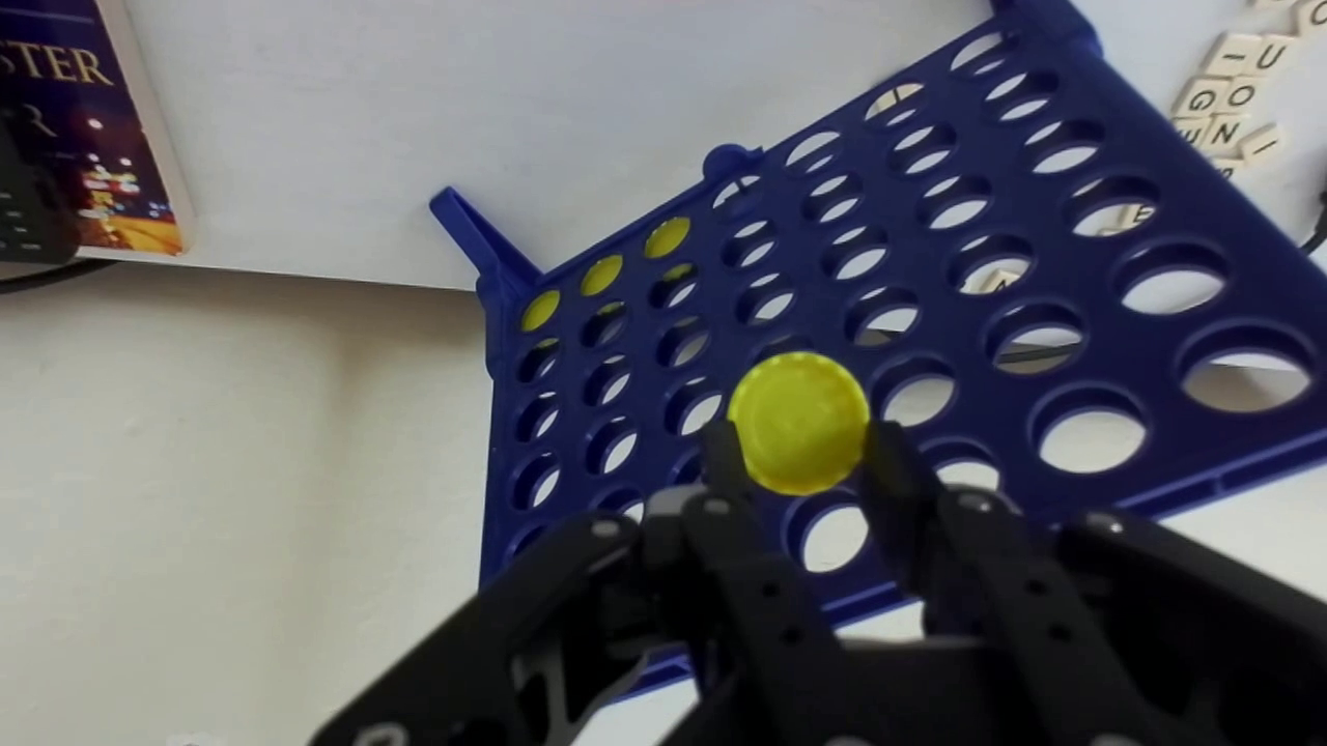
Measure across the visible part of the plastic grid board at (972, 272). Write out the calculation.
Actual size ≈ 27.7 cm
Edges: (488, 336), (1279, 233)
Apparent size = sqrt((1279 - 488)^2 + (336 - 233)^2) = 798 px
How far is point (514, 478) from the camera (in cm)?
28.9
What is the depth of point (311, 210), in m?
0.37
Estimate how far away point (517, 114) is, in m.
0.34
